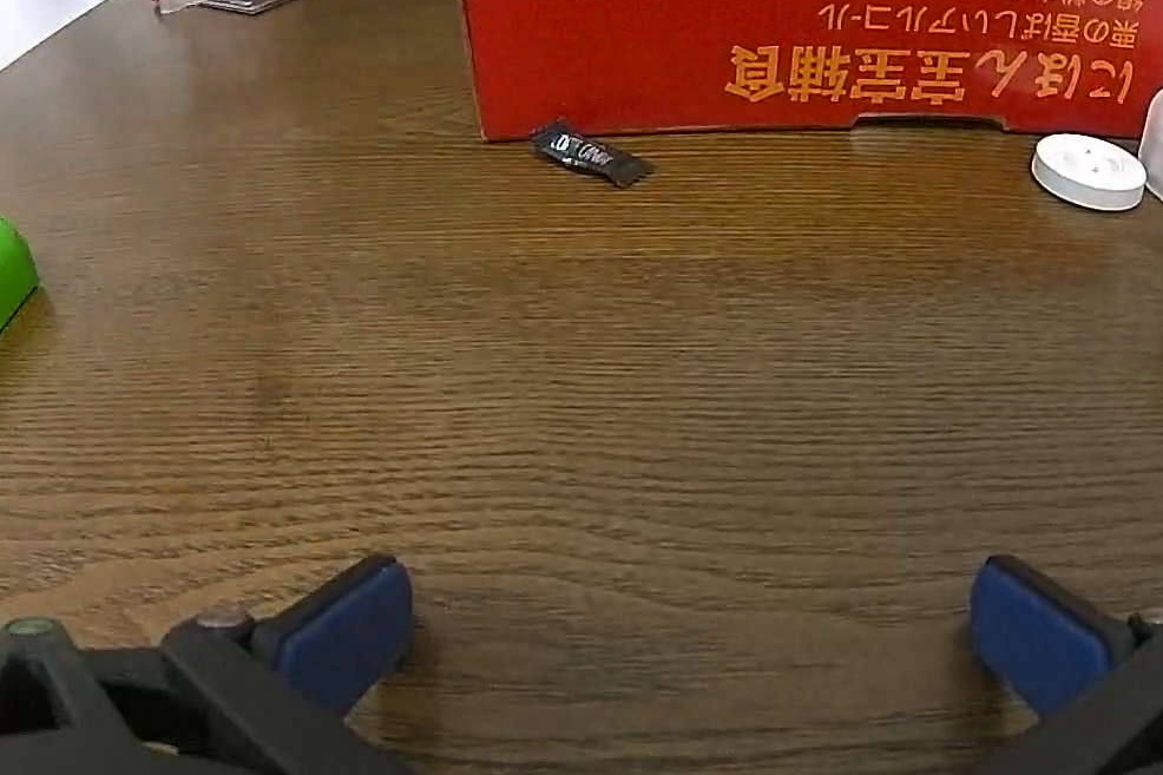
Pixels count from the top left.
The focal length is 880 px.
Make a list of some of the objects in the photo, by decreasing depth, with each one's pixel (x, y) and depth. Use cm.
small black packet: [556, 142], 27.8 cm
white round cap: [1082, 170], 26.7 cm

